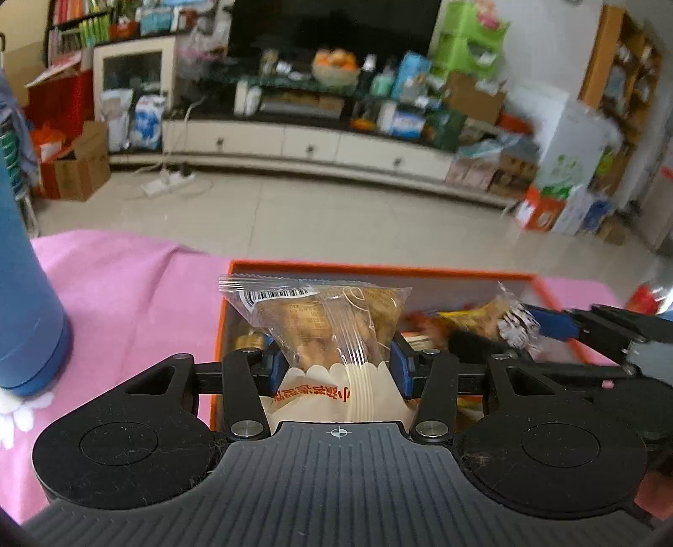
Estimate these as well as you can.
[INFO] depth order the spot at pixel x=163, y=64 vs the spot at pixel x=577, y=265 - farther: the spot at pixel x=577, y=265
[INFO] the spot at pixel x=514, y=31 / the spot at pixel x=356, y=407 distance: 2.33m
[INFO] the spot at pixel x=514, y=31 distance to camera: 1.40m
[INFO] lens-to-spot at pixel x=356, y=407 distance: 0.11m
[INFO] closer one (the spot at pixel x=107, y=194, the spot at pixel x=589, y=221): the spot at pixel x=107, y=194
